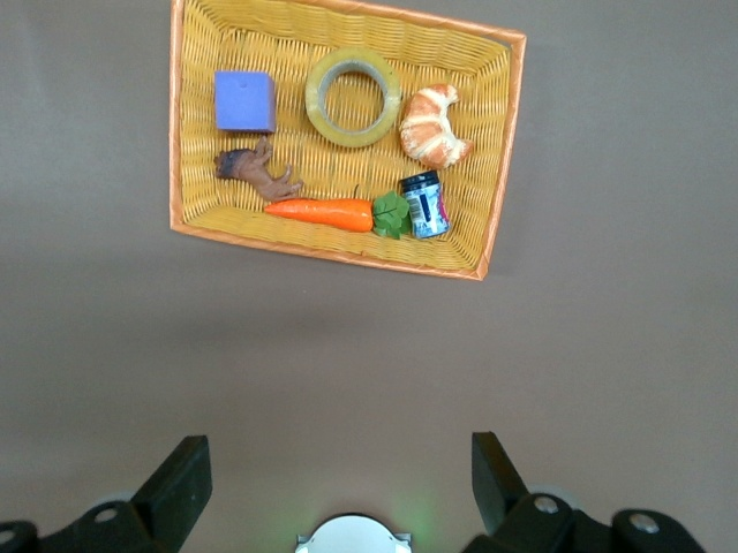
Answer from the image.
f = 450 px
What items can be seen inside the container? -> There is a blue block, a roll of tape, a croissant, a brown toy animal, a carrot with a green leafy top and a small labelled jar with a dark lid.
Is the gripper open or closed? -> The gripper is open, with its two dark fingers held wide apart.
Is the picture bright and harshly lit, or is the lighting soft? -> The lighting is soft and fairly dim, with only faint shadows on the grey surface.
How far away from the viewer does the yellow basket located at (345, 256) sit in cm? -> Somewhere near 54.3 centimetres.
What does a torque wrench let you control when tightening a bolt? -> It lets you control how much turning force is applied to the bolt.
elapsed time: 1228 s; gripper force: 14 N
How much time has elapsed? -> The elapsed time is 1228 s.
